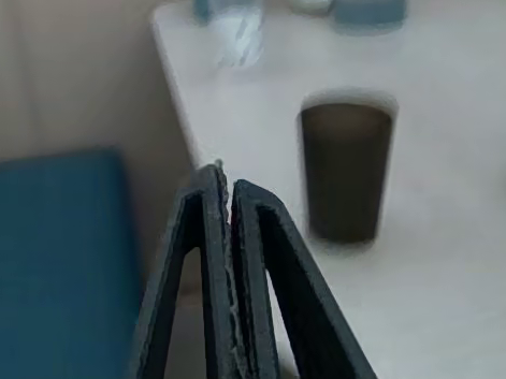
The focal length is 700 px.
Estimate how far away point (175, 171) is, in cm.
169.1
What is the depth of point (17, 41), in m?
1.492
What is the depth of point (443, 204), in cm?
63.5
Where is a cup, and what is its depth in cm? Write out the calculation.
Pixel: (345, 169)
Edges: (347, 89), (347, 245)
Span in pixels = 245 - 89 = 156 px
Physical span ≈ 12.9 cm
Distance from the camera = focal length · physical span / span in pixels = 700 · 12.9 / 156 = 57.9 cm
